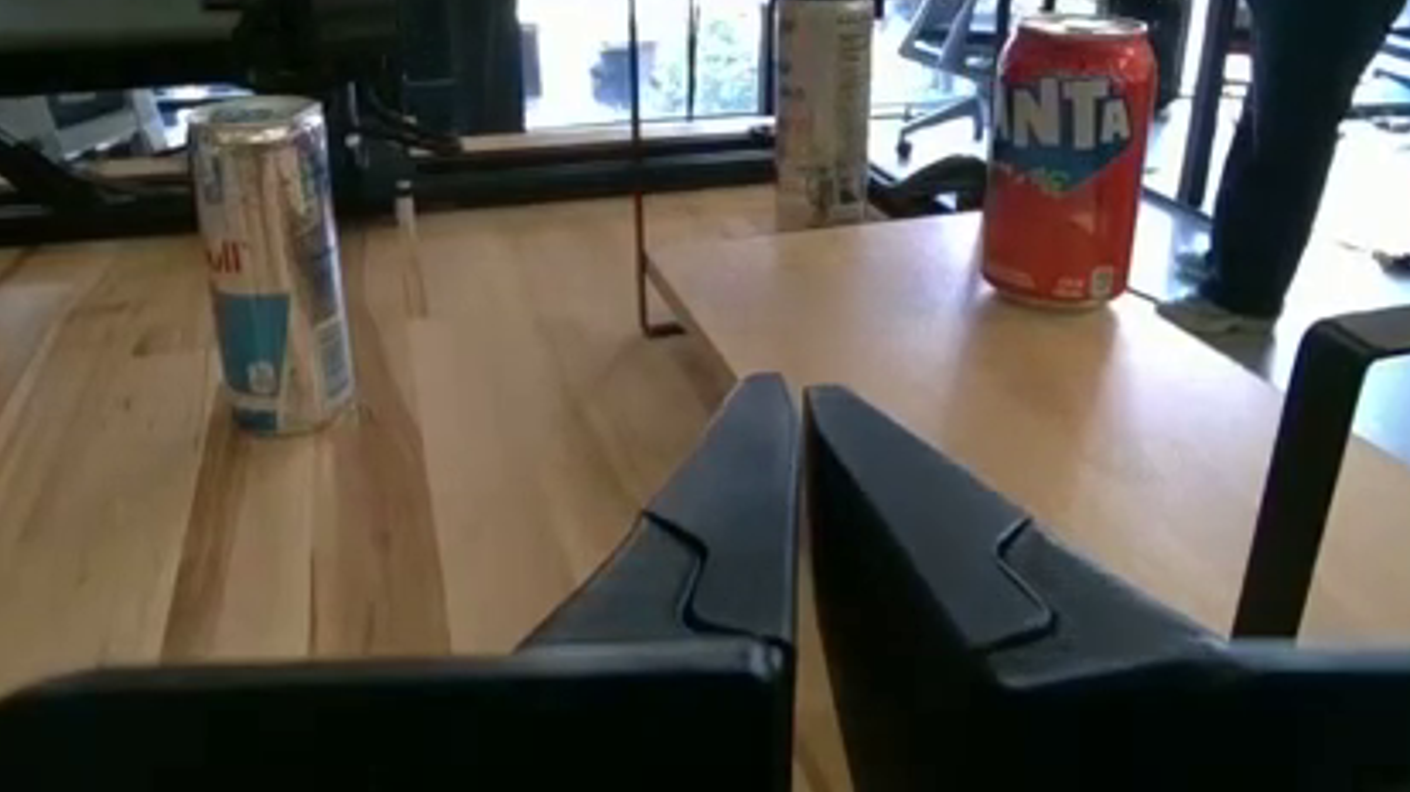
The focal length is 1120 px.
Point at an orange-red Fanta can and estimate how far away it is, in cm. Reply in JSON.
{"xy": [1066, 158], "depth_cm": 46.7}
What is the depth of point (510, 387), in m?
0.517
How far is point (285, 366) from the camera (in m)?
0.458
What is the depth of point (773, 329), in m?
0.473
